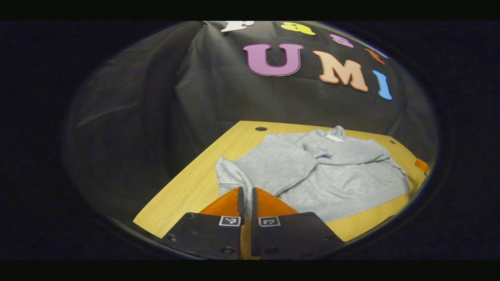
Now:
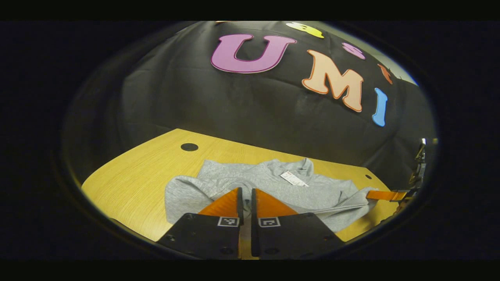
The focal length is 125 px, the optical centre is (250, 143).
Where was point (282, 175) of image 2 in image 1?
[326, 136]
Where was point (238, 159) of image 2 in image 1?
[295, 133]
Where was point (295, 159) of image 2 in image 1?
[332, 129]
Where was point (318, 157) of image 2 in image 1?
[347, 128]
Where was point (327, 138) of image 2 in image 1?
[349, 113]
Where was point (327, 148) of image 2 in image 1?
[351, 120]
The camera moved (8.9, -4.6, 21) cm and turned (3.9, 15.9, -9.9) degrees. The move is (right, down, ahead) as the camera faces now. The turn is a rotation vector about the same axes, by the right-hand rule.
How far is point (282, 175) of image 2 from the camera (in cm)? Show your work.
Match in image 1: (326, 136)
Lens distortion: too large to triangulate
Depth ≈ 31.8 cm
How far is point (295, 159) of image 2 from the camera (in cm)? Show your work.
Match in image 1: (332, 129)
Lens distortion: too large to triangulate
Depth ≈ 49.7 cm
